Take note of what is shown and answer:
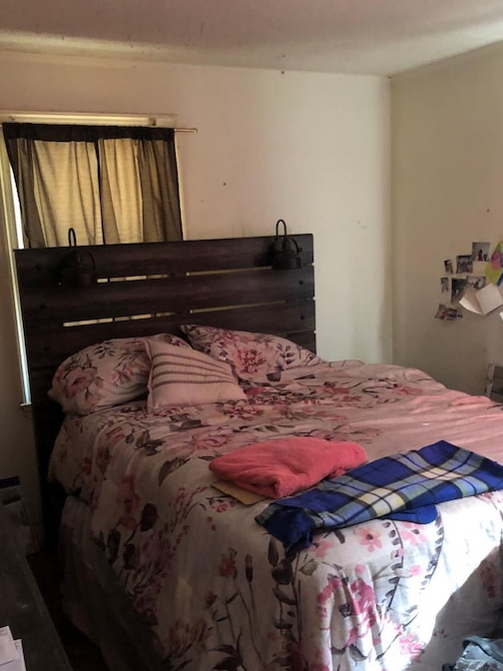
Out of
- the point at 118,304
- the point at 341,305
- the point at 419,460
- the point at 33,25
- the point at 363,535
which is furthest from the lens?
the point at 341,305

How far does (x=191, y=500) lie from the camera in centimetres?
194

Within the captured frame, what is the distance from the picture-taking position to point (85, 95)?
328 centimetres

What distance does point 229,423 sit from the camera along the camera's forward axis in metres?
2.56

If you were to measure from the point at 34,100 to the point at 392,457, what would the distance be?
2.35 meters

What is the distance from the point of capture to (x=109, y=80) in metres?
3.33

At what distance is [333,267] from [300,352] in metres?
0.80

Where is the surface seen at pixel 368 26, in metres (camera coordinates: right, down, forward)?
(0.51, -1.35, 2.95)

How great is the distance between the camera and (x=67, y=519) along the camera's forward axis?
2.79 meters

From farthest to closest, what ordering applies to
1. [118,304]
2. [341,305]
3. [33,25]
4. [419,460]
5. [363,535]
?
[341,305] → [118,304] → [33,25] → [419,460] → [363,535]

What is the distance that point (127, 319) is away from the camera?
130 inches

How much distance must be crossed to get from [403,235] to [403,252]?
10 centimetres

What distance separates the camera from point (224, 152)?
362cm

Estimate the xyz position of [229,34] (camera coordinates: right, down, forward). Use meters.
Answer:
(-0.10, -1.32, 2.99)

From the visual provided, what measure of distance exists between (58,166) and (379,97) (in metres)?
1.98

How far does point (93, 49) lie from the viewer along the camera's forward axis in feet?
10.3

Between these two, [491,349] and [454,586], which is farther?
[491,349]

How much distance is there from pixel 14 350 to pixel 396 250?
233cm

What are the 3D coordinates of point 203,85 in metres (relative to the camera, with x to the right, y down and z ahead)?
(-0.25, -1.30, 3.54)

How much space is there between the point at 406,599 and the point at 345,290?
8.70 feet

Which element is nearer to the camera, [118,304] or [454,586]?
[454,586]

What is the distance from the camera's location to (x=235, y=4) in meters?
2.59

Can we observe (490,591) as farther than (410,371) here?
No
